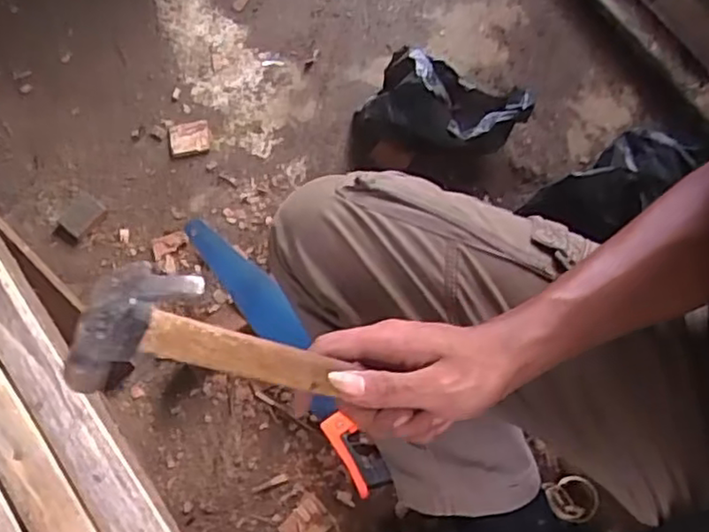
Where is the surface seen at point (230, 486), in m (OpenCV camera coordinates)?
(-0.150, 0.266, 0.797)

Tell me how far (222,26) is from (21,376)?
0.855 metres

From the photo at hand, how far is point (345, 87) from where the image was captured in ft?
3.489

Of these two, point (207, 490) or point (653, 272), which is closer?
point (653, 272)

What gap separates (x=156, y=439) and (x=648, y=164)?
27.90 inches

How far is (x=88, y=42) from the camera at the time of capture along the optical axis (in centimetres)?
108.9

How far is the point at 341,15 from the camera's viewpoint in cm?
112.2

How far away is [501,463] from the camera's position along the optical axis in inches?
25.19

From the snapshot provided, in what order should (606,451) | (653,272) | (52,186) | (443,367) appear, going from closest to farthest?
(443,367) < (653,272) < (606,451) < (52,186)

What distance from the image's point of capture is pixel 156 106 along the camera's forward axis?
1.039 meters

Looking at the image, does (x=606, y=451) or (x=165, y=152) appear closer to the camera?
(x=606, y=451)

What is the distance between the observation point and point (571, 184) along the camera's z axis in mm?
838

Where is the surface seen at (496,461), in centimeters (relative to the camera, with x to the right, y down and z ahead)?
(13.7, 18.9, 64.0)

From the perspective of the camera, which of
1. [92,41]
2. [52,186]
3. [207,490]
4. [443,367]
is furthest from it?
[92,41]

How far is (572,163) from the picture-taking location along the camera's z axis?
1.000 m

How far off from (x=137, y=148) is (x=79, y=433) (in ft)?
2.318

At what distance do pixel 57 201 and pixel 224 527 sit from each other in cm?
52.7

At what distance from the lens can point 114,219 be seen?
949mm

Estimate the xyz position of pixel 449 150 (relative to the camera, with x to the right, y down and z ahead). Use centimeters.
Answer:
(13.9, -16.8, 96.6)

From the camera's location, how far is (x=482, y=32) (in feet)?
3.638

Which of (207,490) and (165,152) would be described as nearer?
(207,490)

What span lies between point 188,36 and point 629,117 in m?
0.726

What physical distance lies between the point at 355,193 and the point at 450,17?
0.719 m
